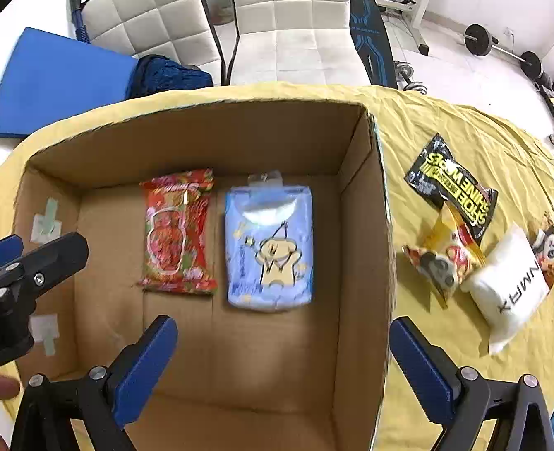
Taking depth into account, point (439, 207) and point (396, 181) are 5.9 cm apart.
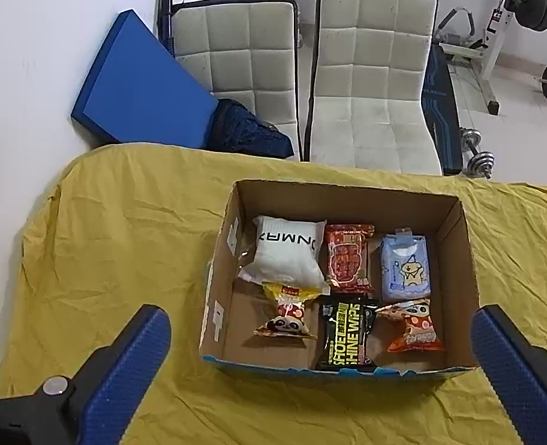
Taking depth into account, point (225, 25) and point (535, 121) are 205.5 cm apart.
